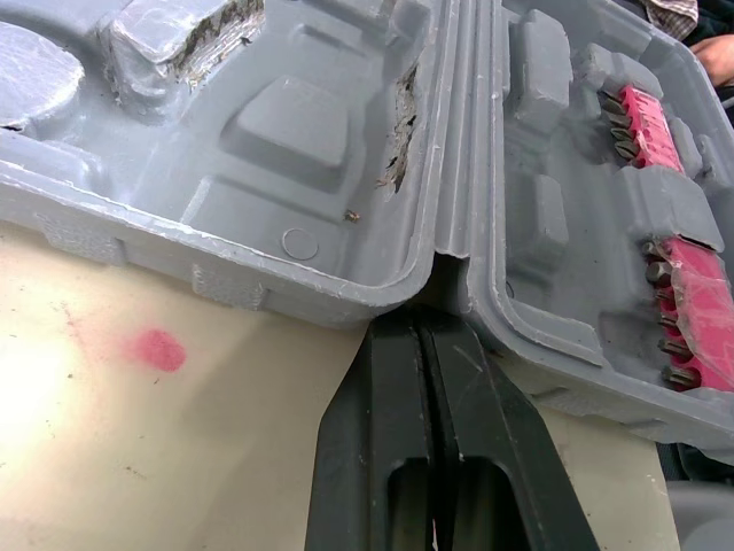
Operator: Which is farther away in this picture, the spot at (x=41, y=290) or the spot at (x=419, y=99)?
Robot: The spot at (x=419, y=99).
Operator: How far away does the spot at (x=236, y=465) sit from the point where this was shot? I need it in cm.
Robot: 7.8 cm.
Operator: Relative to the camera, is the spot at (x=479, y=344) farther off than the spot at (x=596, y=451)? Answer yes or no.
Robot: No.
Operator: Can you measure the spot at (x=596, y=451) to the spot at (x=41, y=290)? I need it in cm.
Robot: 12.3 cm.
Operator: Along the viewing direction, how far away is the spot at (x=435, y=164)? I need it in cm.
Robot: 9.9 cm.
